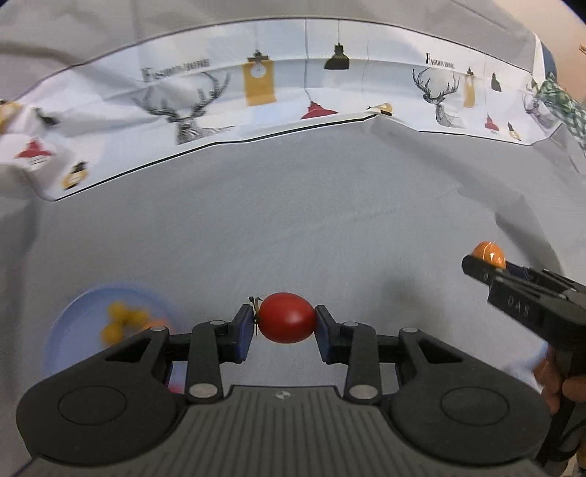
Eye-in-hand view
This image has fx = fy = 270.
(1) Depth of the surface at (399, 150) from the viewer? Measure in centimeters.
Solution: ~45.4 centimeters
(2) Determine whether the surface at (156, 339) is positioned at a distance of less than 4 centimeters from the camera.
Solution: No
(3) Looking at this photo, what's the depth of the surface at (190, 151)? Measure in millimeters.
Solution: ~417 millimeters
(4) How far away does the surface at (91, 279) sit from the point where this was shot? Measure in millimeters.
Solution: ~283 millimeters
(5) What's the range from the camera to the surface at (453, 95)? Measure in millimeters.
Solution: ~557 millimeters
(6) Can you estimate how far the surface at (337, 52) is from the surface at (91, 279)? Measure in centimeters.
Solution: ~58.2 centimeters
